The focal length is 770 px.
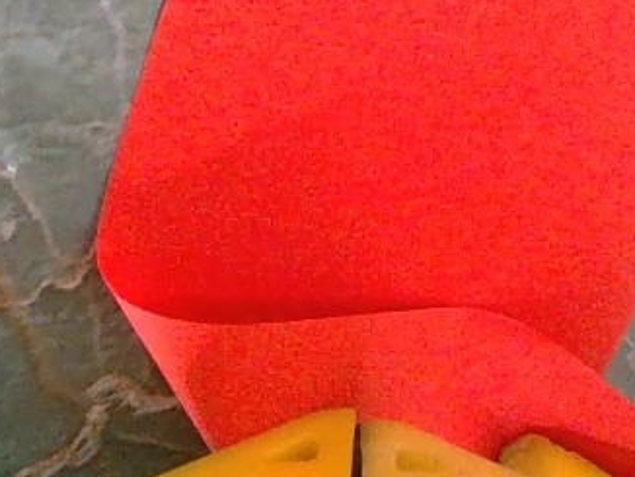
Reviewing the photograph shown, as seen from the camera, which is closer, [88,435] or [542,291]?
[88,435]

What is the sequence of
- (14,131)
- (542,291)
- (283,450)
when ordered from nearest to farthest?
(14,131), (283,450), (542,291)

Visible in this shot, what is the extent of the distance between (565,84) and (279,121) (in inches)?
1.70

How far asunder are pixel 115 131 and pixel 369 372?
45 mm

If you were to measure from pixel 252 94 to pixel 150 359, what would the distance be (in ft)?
0.09

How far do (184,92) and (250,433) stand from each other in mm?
39

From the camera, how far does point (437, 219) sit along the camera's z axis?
0.09 metres

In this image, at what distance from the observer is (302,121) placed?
0.250ft

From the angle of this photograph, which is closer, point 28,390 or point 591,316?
point 28,390

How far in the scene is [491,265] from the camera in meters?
0.10

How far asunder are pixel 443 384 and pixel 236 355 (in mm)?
34

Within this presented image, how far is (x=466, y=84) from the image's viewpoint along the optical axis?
87 millimetres

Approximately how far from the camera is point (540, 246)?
10.8cm

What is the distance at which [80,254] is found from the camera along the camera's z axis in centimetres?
6.8

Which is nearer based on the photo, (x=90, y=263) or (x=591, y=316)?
(x=90, y=263)

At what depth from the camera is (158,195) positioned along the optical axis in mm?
70

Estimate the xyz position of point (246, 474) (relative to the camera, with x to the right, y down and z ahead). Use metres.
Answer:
(-0.007, 0.023, 0.078)

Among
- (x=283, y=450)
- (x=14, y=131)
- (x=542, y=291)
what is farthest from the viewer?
(x=542, y=291)

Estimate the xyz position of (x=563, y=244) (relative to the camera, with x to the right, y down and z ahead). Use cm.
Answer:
(3.6, 0.1, 11.1)

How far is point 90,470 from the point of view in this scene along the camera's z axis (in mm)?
78

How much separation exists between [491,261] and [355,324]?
2.3cm

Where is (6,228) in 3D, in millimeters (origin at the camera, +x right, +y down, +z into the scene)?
(-25, -1, 64)

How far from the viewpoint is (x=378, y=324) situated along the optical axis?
94 millimetres
